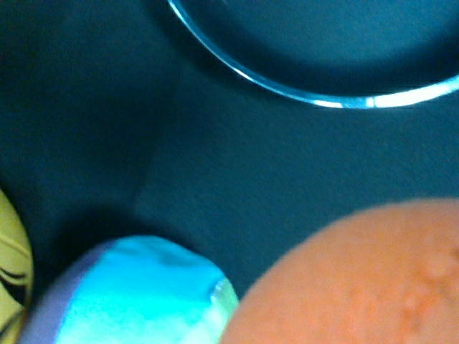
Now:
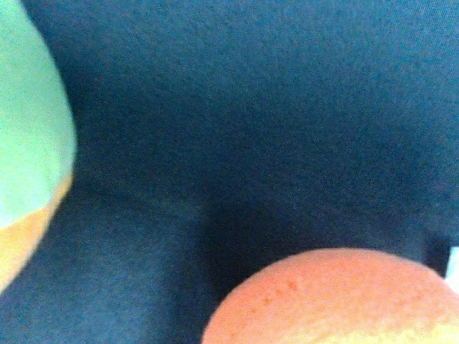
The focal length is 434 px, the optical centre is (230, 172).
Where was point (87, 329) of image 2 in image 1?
out of view
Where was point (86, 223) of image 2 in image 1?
out of view
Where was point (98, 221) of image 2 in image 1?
out of view
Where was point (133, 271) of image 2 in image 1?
out of view
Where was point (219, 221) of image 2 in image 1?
out of view
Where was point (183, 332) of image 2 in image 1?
out of view
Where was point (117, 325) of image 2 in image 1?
out of view
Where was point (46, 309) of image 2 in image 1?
out of view
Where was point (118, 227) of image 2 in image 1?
out of view
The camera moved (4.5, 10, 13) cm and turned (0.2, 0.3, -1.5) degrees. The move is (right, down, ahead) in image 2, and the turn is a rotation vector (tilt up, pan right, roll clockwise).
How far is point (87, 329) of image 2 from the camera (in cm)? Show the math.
Same point in image 1: out of view, so can't triangulate
Depth by eye ≈ 13.7 cm
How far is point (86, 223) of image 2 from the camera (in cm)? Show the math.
Same point in image 1: out of view, so can't triangulate
Depth by eye ≈ 13.6 cm
